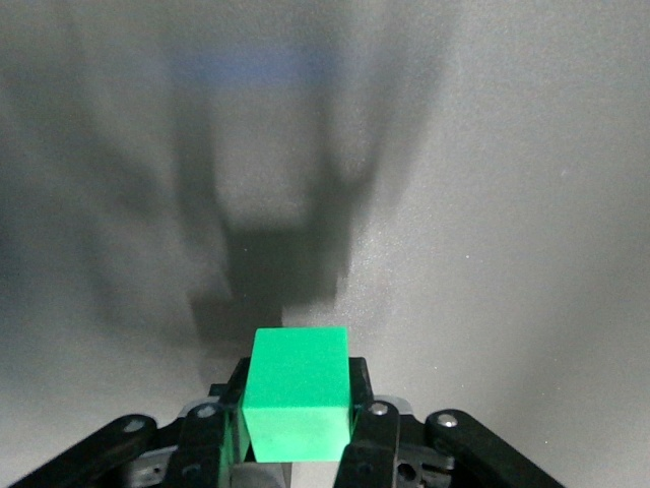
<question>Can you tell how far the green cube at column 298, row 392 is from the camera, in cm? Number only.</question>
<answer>12.8</answer>
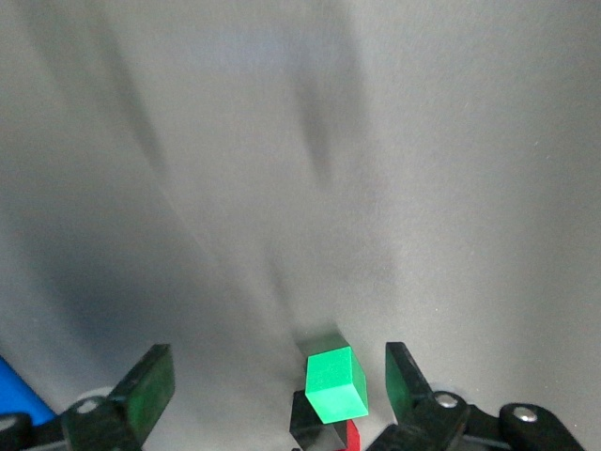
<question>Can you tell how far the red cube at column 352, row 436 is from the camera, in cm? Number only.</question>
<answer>29.2</answer>
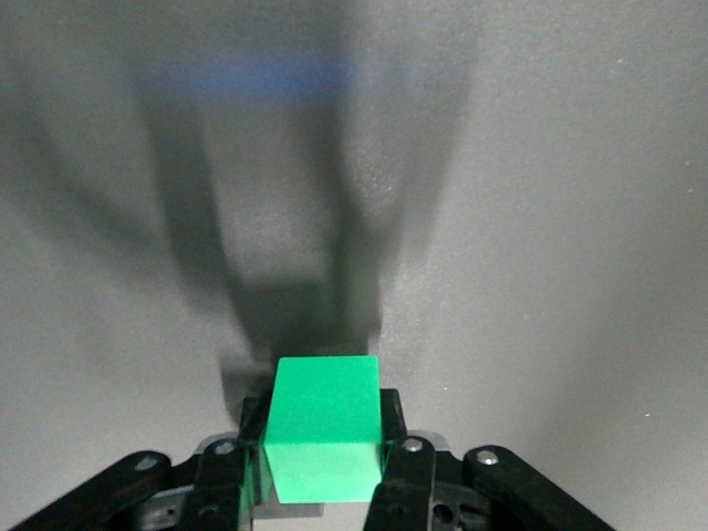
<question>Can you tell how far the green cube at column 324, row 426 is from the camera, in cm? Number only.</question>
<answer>12.9</answer>
